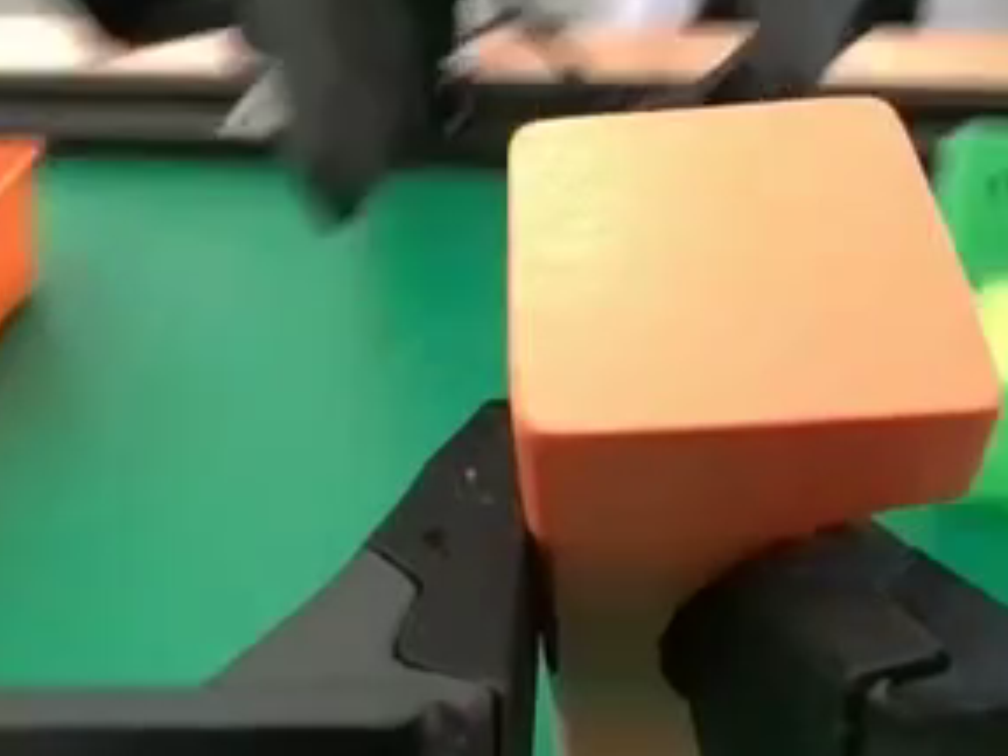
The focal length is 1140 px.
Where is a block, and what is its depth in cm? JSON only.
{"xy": [754, 386], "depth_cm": 7.2}
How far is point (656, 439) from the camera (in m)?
0.072
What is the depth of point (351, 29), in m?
0.145
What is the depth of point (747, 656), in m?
0.077
